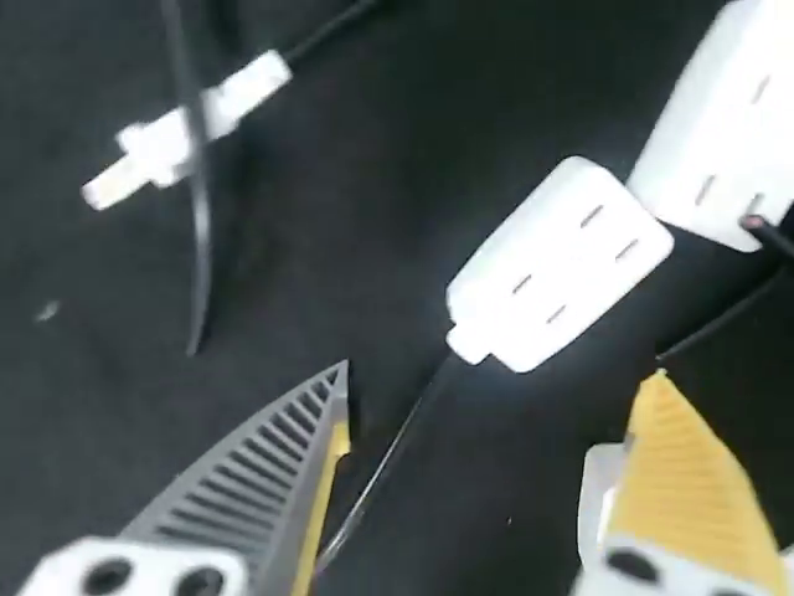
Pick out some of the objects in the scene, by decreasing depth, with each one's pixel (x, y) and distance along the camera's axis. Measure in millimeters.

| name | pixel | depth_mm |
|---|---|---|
| white power outlet | [581, 241] | 132 |
| white cable connector | [158, 152] | 123 |
| black cable | [189, 90] | 120 |
| white power outlet | [720, 150] | 120 |

